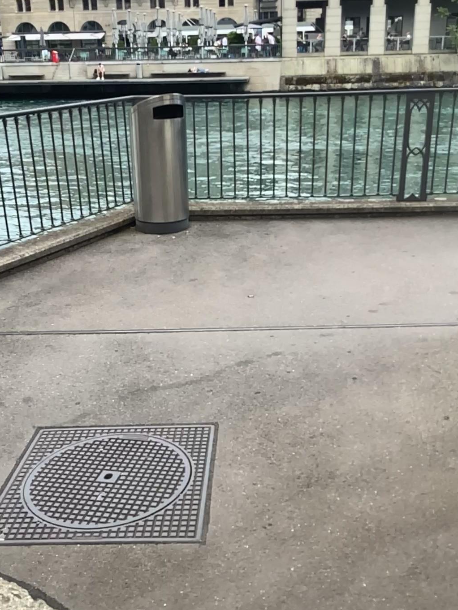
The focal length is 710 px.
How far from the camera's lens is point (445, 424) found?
308 cm

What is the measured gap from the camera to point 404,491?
2.64 m

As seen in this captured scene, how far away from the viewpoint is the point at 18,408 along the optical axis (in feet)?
11.2

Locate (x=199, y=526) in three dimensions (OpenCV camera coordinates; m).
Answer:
(-0.10, 0.79, 2.52)

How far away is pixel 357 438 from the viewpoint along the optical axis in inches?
119

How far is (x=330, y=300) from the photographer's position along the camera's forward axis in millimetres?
4620

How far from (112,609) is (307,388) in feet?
5.26

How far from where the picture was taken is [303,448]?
297 centimetres

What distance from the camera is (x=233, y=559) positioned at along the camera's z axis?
235cm

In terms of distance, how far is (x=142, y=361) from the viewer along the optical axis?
3.85 metres

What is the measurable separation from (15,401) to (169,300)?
4.92 ft

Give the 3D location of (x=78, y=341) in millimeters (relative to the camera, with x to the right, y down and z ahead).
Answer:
(-880, 211, 4142)

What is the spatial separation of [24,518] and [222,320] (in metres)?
2.02

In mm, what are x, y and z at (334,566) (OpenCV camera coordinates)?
(336, 837, 2282)

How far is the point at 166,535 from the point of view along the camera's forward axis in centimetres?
248
